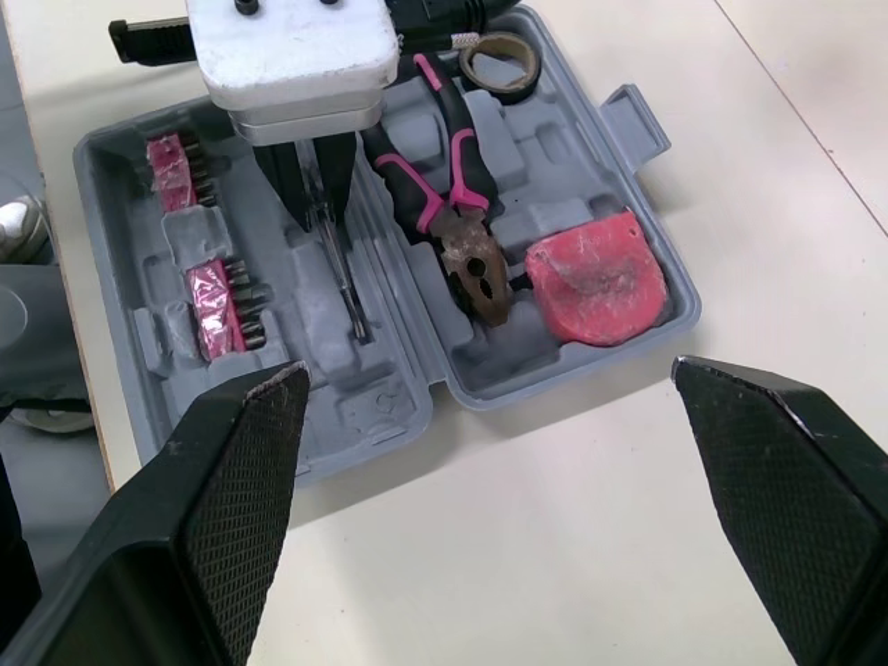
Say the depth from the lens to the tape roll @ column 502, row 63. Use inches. It's 11.5 inches away.
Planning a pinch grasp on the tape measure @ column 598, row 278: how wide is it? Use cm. Probably around 5.8 centimetres.
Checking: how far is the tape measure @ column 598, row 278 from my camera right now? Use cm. It's 24.1 centimetres away.
